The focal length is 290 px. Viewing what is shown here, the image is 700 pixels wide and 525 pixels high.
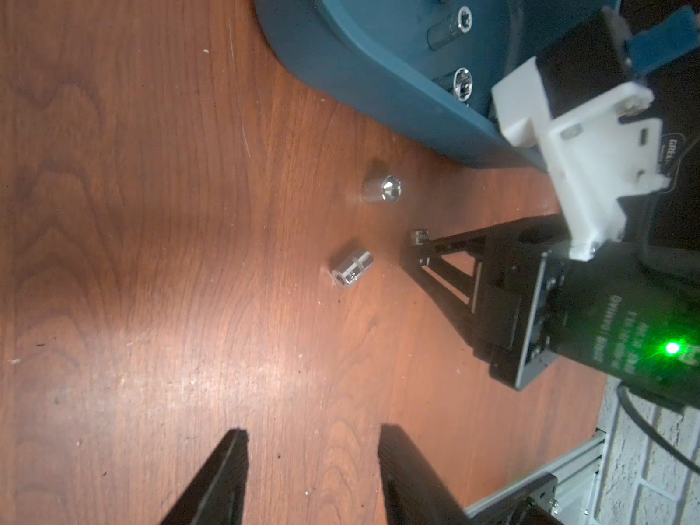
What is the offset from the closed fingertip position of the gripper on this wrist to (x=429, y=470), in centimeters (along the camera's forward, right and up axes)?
(-1.8, 3.0, 0.3)

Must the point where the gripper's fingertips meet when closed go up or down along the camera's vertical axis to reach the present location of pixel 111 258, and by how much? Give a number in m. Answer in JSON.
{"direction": "up", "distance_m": 0.053}

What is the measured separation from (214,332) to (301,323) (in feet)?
0.180

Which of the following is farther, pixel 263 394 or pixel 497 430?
pixel 497 430

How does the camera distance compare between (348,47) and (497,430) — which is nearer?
(348,47)

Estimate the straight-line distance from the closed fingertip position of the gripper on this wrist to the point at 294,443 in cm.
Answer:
12.8

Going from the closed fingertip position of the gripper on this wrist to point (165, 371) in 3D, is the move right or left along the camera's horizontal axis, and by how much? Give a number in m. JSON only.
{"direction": "left", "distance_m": 0.088}

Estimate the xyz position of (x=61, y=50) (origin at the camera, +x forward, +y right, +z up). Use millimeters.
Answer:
(108, -118, 82)

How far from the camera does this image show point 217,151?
0.148 metres

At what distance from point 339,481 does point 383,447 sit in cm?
17.4

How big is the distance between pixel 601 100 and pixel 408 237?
126mm

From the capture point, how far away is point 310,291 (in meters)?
0.192

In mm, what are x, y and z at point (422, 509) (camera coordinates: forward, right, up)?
(63, 15, -49)

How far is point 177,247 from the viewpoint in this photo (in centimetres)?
14.2

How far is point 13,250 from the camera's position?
4.18 inches

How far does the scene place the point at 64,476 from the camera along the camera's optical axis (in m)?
0.125

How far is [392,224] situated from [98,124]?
0.589 ft

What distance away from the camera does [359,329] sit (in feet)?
0.723

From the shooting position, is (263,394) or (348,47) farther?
(263,394)

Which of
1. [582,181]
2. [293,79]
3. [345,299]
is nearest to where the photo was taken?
[582,181]

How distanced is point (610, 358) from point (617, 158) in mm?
84

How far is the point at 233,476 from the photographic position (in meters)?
0.073

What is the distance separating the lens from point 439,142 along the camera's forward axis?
21.1 cm

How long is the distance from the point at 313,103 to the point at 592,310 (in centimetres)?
17.5

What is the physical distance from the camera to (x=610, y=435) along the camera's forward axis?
60.4 centimetres

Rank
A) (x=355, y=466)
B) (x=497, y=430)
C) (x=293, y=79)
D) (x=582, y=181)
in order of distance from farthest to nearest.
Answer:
(x=497, y=430) > (x=355, y=466) > (x=293, y=79) > (x=582, y=181)

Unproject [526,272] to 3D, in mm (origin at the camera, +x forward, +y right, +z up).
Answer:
(148, 81, -5)
